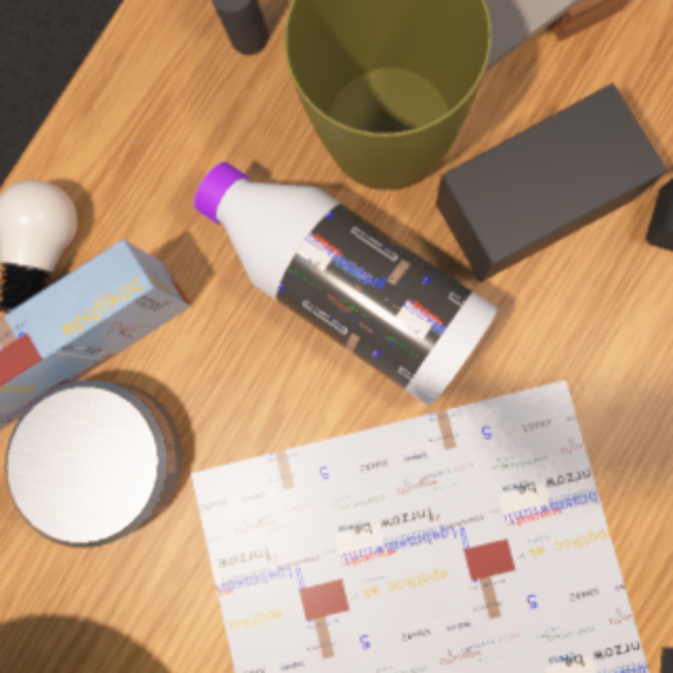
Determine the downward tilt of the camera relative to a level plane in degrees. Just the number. 83
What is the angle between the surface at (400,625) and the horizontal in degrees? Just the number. 0
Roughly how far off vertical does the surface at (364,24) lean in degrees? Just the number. 5
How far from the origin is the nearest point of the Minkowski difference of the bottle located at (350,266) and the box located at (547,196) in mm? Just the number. 12
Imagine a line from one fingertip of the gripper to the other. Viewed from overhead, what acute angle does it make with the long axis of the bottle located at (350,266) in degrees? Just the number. 37
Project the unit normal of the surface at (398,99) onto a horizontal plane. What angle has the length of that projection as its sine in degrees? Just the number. 0
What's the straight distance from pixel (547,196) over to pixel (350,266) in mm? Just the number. 101
